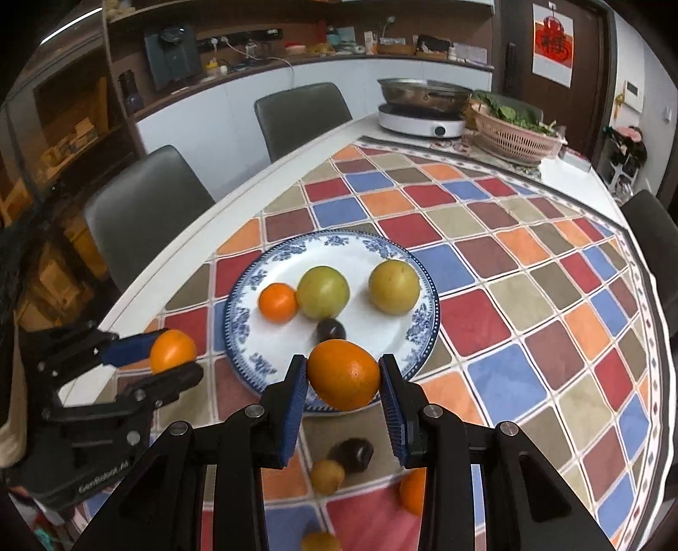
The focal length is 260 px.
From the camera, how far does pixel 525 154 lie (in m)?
0.429

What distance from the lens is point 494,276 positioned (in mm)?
272

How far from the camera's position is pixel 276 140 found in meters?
0.680

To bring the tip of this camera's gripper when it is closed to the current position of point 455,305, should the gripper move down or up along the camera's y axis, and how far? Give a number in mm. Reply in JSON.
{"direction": "up", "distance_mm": 22}

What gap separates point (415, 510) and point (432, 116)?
2.366 feet

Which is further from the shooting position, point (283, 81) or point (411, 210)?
point (283, 81)

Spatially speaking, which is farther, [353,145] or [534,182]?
[353,145]

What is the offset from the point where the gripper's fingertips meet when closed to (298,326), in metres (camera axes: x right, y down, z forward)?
(-0.045, -0.003, 0.123)

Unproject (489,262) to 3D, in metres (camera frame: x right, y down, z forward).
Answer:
(0.181, -0.037, 0.288)

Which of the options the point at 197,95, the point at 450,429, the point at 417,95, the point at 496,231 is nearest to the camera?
the point at 450,429

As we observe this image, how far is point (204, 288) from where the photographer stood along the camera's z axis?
0.301 m

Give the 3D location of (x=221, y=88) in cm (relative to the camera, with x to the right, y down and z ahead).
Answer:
(-46.7, -78.0, 69.2)

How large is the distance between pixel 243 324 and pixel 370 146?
502 millimetres

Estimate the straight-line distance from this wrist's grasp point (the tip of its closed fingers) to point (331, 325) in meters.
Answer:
0.095

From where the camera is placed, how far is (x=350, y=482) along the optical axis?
0.531 ft

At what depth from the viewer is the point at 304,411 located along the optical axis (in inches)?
7.40

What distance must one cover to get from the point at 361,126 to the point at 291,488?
0.814 meters

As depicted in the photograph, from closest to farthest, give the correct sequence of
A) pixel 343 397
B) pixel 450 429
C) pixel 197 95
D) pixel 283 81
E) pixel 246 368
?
1. pixel 450 429
2. pixel 343 397
3. pixel 246 368
4. pixel 197 95
5. pixel 283 81

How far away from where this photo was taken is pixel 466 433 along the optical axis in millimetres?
64

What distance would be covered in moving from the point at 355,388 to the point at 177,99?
1.023m

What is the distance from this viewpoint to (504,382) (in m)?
0.196

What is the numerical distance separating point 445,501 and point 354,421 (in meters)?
0.163

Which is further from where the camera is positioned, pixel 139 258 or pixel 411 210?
pixel 139 258

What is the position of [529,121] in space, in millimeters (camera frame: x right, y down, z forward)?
(507, -463, 458)

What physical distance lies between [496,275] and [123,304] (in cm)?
52.4

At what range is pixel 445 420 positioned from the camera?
2.78 inches

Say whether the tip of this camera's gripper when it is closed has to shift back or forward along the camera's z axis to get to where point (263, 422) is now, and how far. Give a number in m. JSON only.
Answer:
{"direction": "back", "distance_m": 0.057}
